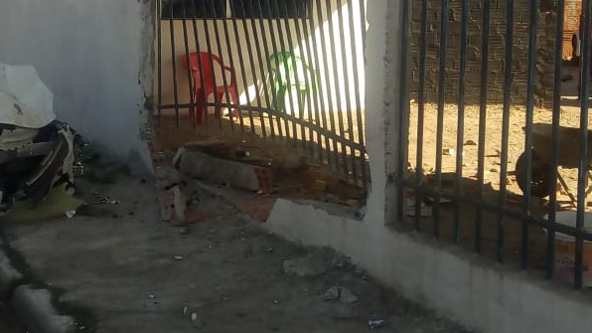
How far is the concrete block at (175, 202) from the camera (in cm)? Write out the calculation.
Edge pixels: (174, 184), (174, 225)
True size ~ 29.8 cm
Apparent size = 225 - 184 = 41 px
Focal length ~ 960 px
Depth = focal length * true size / apparent size = 960 * 29.8 / 41 = 697.8 cm
